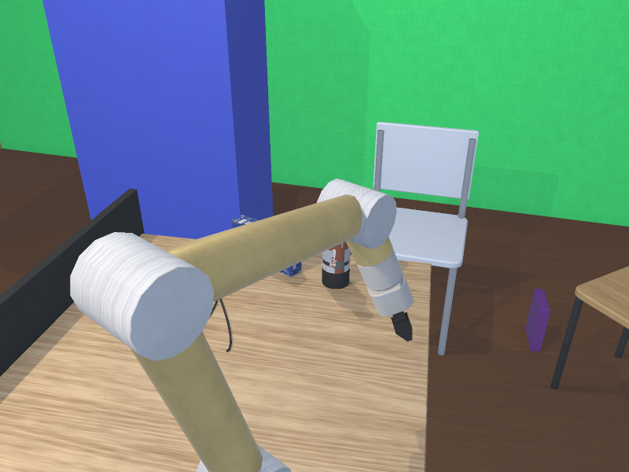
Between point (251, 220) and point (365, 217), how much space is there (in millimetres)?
625

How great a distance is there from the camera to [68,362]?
0.98 meters

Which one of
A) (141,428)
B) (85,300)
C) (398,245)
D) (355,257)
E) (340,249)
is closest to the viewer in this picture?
(85,300)

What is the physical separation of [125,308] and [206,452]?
0.729 ft

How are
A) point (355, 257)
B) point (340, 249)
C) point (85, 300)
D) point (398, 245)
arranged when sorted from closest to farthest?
point (85, 300) → point (355, 257) → point (340, 249) → point (398, 245)

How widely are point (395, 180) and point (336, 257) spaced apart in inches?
53.29

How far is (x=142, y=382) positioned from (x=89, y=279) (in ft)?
1.94

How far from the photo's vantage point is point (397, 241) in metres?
2.22

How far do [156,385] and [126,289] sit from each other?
12.1 cm

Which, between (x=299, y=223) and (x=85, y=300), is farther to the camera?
(x=299, y=223)

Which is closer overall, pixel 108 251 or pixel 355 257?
pixel 108 251

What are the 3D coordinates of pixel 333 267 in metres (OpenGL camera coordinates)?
(0.040, -0.065, -1.153)

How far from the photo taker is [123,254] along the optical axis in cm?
40.2

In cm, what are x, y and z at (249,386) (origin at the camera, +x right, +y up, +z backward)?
(-11.0, -25.4, -92.7)

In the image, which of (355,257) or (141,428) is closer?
(355,257)

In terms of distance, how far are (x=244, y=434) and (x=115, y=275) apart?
9.49 inches

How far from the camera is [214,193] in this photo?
2165 millimetres

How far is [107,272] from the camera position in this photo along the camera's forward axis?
0.39 m

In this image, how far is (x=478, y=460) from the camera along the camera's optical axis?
6.066 ft

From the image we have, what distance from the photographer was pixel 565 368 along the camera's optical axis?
7.346 ft

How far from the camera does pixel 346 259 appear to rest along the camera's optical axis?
1153mm

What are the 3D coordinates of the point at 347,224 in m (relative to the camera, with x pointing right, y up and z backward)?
(0.040, 0.014, -0.650)

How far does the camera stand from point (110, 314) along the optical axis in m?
0.39
